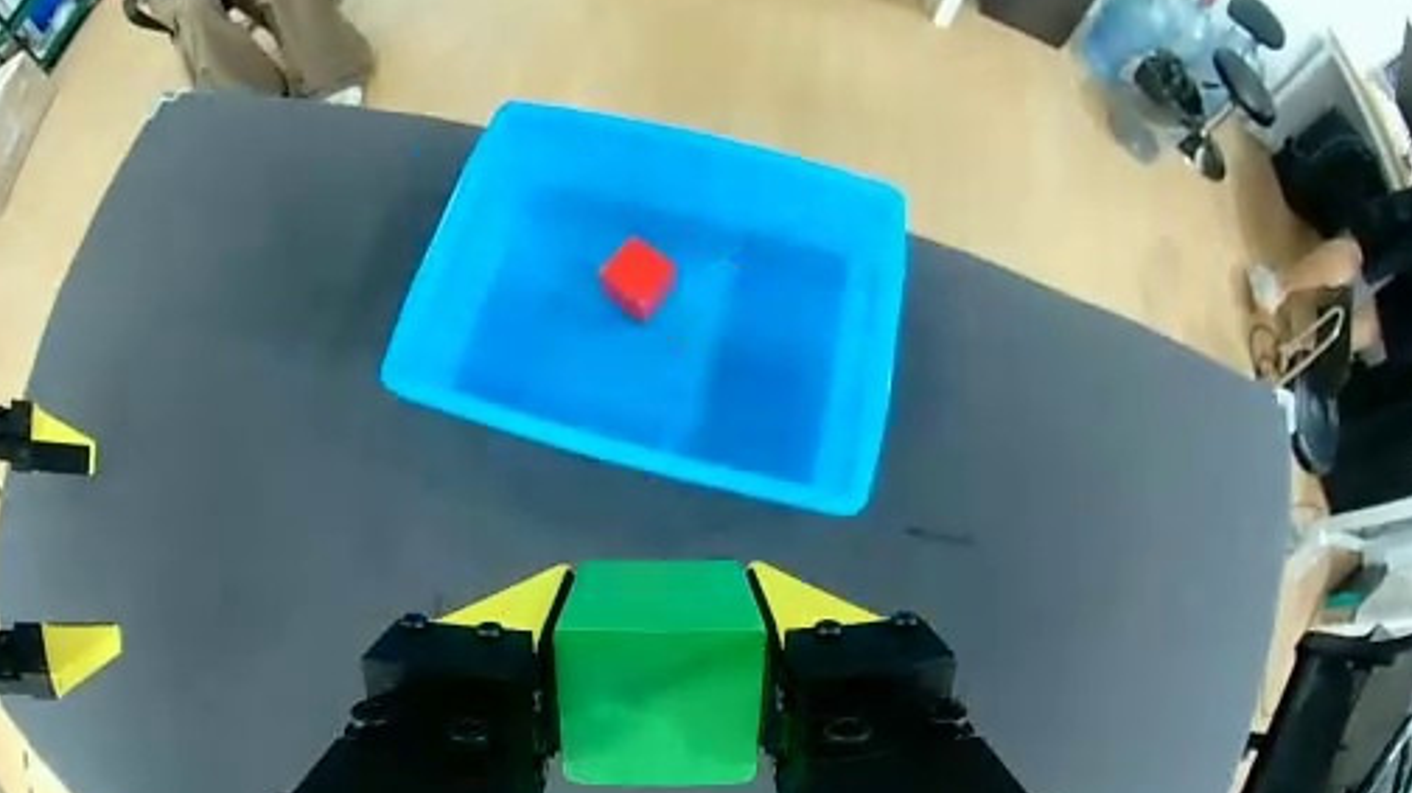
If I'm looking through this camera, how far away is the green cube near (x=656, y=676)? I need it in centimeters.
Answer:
8.7 cm.
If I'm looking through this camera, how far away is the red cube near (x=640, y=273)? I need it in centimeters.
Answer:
30.8 cm.
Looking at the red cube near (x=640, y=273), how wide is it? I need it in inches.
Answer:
1.5 in.
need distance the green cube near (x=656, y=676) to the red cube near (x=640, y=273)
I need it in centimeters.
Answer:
24.2 cm.
